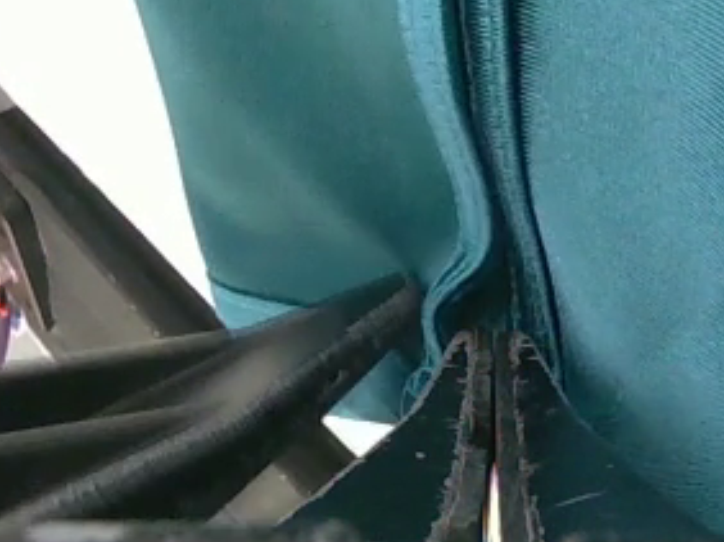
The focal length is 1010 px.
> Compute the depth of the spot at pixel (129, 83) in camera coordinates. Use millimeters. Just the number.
249
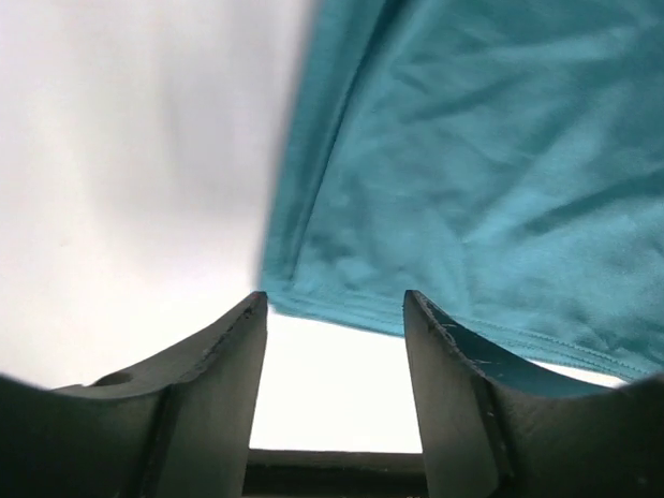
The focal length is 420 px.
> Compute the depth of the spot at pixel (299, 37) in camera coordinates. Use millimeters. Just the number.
156
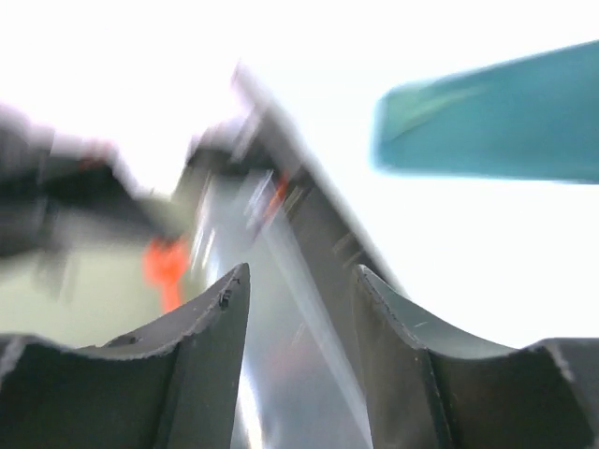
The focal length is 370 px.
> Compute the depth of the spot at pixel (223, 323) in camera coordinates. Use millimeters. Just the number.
98
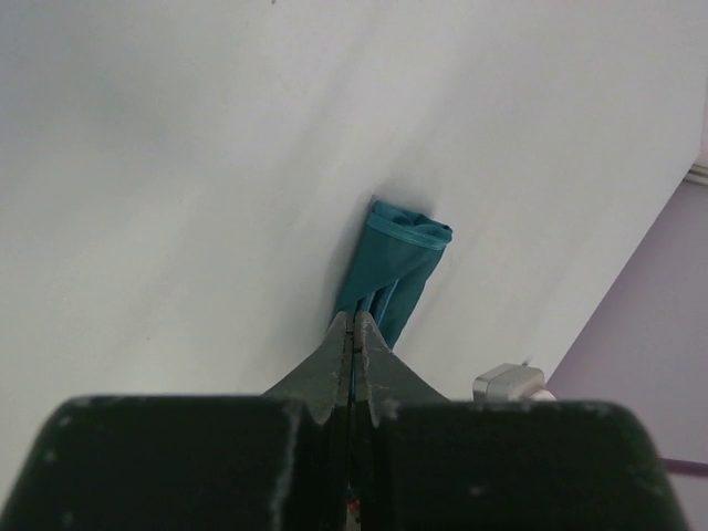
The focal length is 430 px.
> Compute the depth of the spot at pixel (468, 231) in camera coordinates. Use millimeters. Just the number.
391
